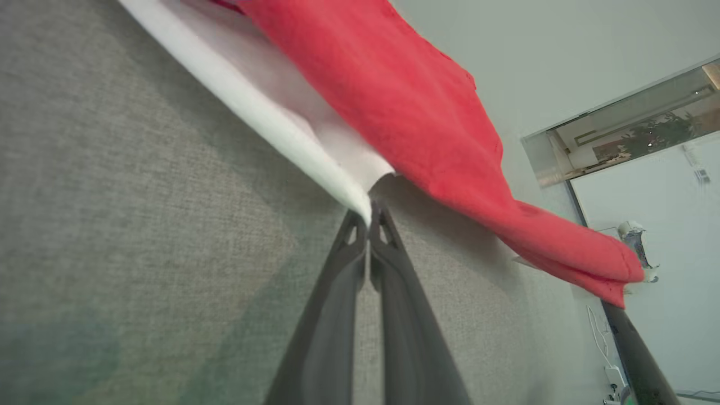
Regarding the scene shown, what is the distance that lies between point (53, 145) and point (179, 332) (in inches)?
2.36

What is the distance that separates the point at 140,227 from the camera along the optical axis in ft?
0.25

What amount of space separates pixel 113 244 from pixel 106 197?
0.043ft

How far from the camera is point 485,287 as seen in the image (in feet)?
0.69

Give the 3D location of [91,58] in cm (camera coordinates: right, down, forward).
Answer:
(-8.1, -4.1, 7.8)

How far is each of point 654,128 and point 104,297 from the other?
4672 millimetres

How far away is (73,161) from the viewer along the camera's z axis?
7.0 centimetres

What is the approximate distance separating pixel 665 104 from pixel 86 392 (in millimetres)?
4769

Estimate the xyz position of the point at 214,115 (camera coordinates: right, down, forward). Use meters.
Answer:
(-0.053, -0.029, 0.100)

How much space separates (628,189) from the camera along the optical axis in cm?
278.8

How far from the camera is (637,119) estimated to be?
10.449ft

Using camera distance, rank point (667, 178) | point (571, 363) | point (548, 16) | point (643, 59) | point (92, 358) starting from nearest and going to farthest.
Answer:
1. point (92, 358)
2. point (571, 363)
3. point (548, 16)
4. point (643, 59)
5. point (667, 178)

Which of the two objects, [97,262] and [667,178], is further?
[667,178]

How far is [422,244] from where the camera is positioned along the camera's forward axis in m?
0.17

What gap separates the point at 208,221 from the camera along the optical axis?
89 millimetres

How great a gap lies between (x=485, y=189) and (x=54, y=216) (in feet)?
0.60

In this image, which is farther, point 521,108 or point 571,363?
point 521,108

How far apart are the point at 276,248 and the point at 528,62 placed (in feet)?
3.02

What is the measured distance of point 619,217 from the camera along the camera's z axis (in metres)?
2.79

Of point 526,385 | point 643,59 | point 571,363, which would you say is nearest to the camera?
point 526,385

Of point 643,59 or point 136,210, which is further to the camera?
point 643,59

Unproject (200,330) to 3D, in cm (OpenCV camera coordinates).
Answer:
(-4.7, 4.0, 8.0)

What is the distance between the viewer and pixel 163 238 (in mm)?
79
